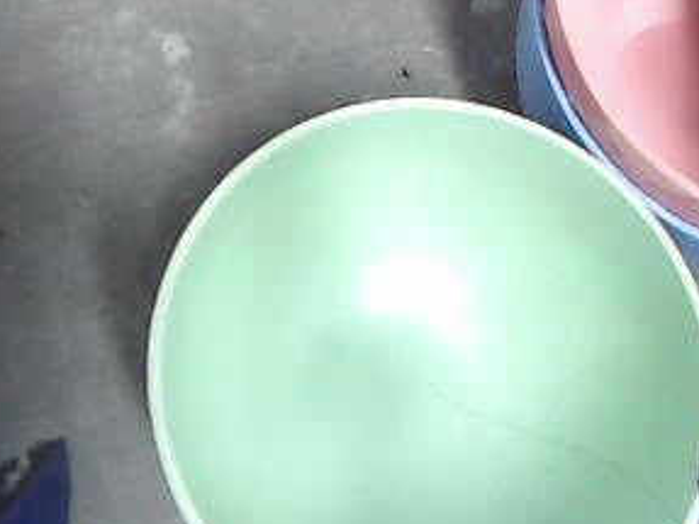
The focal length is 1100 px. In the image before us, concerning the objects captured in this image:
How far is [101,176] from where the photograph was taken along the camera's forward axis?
36.1cm

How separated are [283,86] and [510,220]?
9.9 centimetres

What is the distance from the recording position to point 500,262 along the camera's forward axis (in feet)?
1.131

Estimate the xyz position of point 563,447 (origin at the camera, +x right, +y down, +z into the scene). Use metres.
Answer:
(0.064, 0.056, 0.331)

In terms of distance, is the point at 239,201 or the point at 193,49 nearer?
the point at 239,201

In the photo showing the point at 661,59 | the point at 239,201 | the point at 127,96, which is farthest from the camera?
the point at 661,59

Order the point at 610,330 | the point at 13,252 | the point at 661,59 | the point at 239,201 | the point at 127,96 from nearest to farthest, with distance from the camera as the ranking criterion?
1. the point at 239,201
2. the point at 610,330
3. the point at 13,252
4. the point at 127,96
5. the point at 661,59

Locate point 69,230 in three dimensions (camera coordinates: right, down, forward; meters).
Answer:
(-0.089, -0.010, 0.354)

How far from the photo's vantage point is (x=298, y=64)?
38.6 cm

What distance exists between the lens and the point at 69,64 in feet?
1.216

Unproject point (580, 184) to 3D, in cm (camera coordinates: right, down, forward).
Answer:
(6.6, -2.2, 31.0)

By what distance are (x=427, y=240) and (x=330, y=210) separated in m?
0.037

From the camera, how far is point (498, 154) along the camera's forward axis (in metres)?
0.317

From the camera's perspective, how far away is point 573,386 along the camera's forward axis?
1.095 ft

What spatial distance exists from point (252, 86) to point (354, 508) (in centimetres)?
14.8

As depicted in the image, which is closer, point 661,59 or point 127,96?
point 127,96

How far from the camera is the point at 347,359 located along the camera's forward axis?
351mm

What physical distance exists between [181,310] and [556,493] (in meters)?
0.123

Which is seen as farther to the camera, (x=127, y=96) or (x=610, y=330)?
(x=127, y=96)

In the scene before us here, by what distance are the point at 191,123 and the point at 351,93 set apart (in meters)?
0.057

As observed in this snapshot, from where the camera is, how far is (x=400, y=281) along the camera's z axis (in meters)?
0.355

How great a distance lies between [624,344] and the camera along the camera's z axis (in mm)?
318
